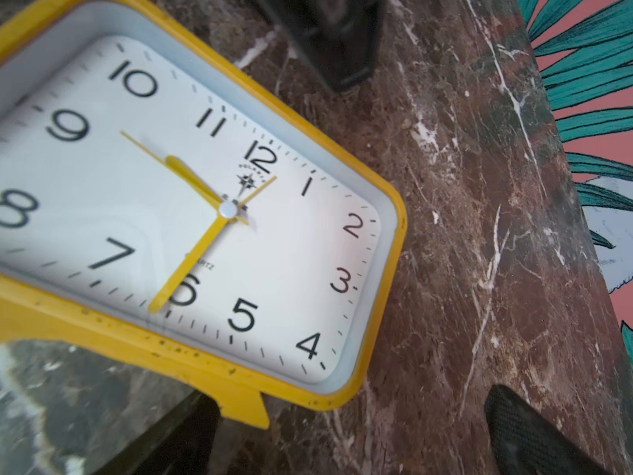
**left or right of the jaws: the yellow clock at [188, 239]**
Going by the photo, left.

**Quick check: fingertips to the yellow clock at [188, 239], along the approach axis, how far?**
It's 0.043 metres.

